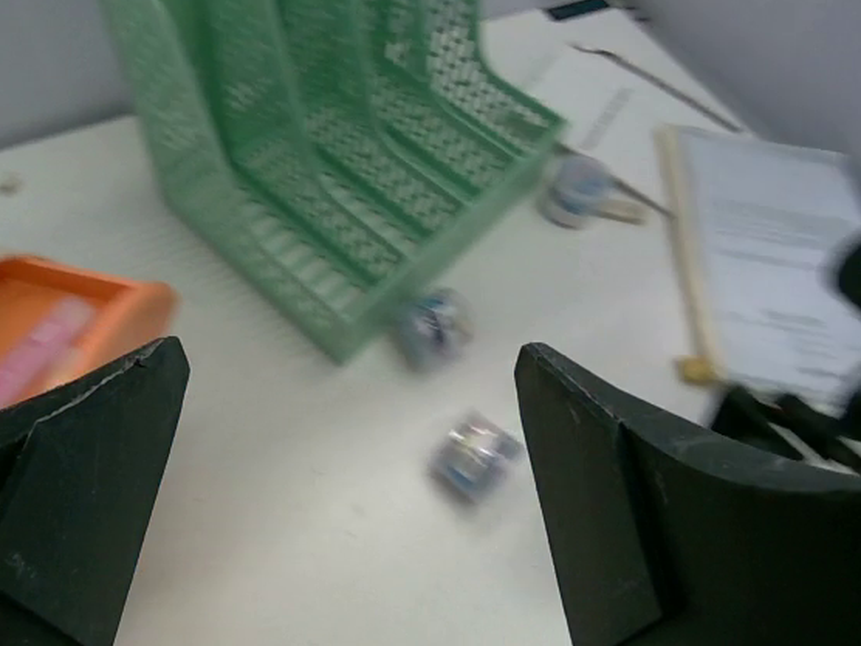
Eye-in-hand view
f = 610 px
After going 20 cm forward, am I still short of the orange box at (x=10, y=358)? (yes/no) No
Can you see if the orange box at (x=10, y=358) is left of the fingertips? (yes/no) Yes
